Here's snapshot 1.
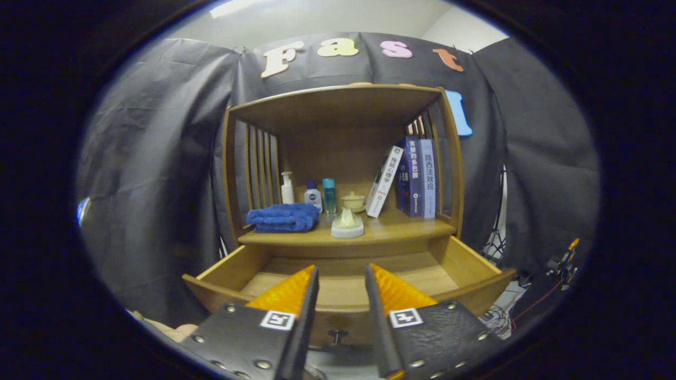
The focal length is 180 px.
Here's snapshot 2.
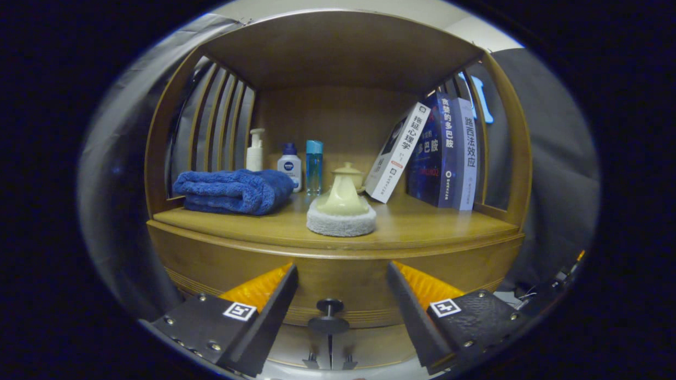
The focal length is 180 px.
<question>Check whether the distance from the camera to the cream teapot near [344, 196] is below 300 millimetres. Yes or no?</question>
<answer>yes</answer>
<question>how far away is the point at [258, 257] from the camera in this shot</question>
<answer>About 137 millimetres.</answer>
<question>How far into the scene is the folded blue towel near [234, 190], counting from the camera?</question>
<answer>200 millimetres or so.</answer>
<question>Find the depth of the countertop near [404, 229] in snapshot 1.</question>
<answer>Roughly 393 millimetres from the viewpoint.</answer>
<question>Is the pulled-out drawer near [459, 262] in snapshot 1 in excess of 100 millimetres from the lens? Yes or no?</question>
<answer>yes</answer>
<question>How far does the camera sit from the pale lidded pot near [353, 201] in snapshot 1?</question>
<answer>593 millimetres.</answer>
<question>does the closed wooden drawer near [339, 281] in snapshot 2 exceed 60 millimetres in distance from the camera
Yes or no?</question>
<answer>yes</answer>
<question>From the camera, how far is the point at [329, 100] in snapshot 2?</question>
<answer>Roughly 468 millimetres.</answer>
